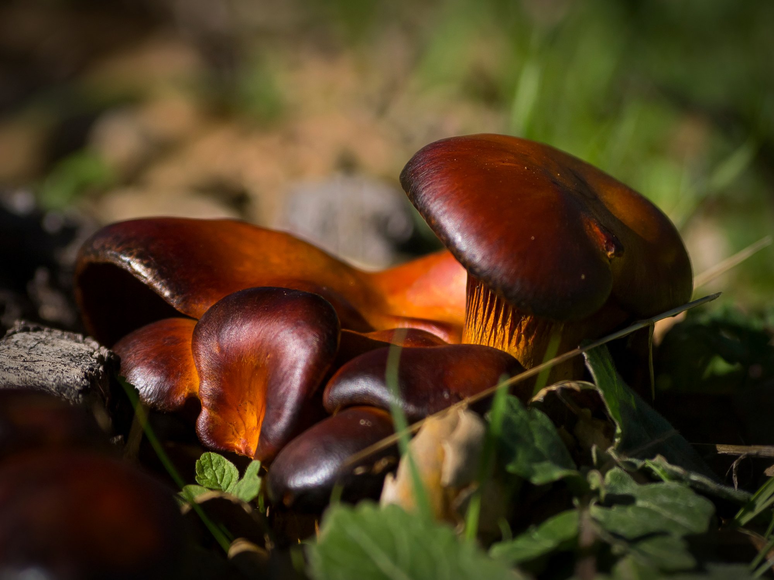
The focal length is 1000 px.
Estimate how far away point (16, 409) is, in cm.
20.5
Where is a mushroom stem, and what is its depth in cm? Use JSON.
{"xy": [514, 329], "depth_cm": 24.9}
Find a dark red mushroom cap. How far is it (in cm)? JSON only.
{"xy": [245, 260], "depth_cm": 27.3}
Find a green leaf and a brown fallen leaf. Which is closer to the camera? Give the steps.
Green leaf: pixel (639, 420), depth ≈ 24.0 cm
Brown fallen leaf: pixel (439, 463), depth ≈ 20.8 cm
Comparison: 20.8 < 24.0
Closer: brown fallen leaf
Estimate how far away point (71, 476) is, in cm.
18.8
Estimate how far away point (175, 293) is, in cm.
25.9
